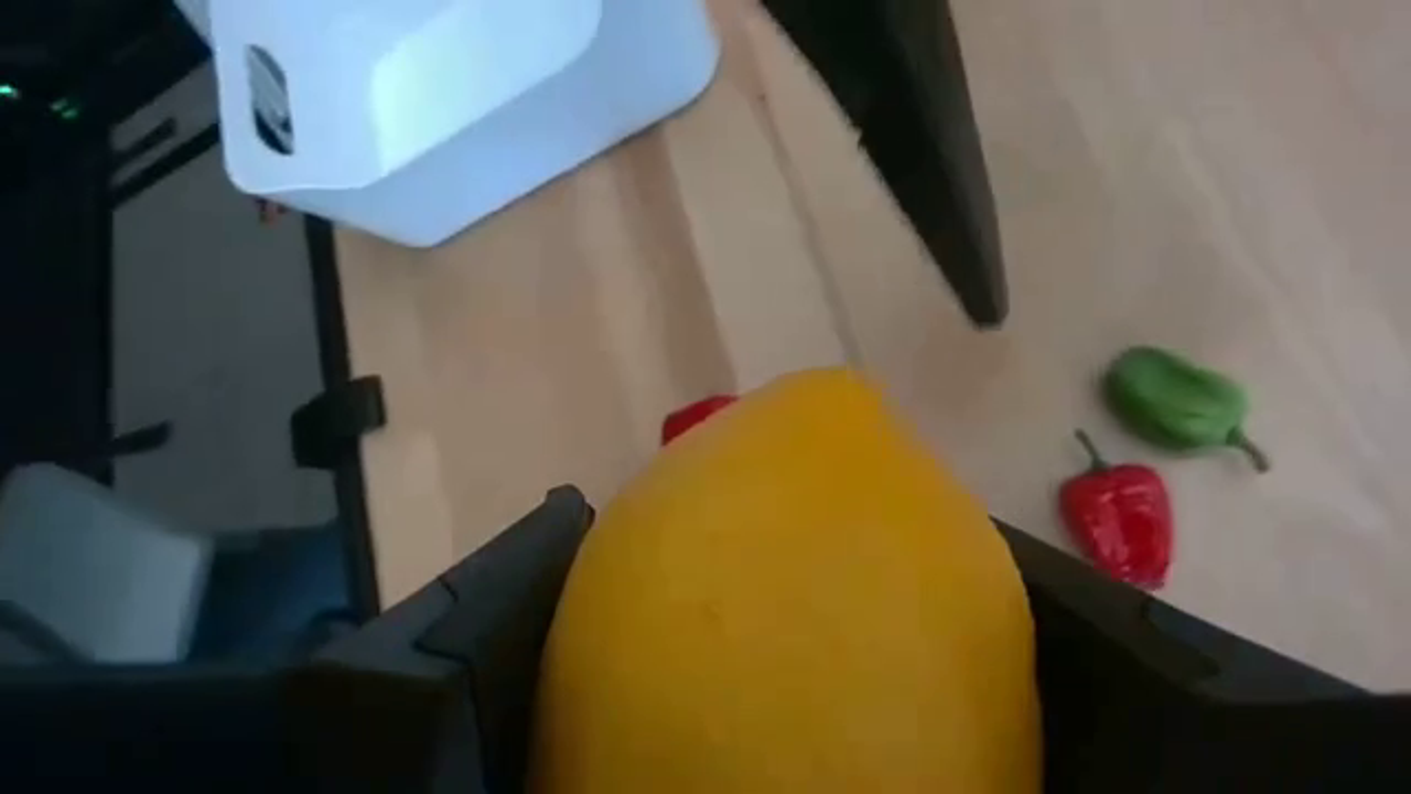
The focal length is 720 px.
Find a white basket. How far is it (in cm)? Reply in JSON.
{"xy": [433, 102], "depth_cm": 35.5}
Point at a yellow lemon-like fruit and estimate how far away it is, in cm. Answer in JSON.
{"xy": [790, 649], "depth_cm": 6.1}
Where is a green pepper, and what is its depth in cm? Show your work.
Pixel: (1178, 404)
Endpoints: (1175, 448), (1208, 371)
Span in the image = √((1208 - 1175)² + (448 - 371)²) = 84 px
True span ≈ 2.3 cm
Depth = focal length × true span / span in the image = 720 × 2.3 / 84 = 19.7 cm
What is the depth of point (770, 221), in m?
0.276
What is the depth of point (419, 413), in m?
0.325
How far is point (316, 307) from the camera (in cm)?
36.4
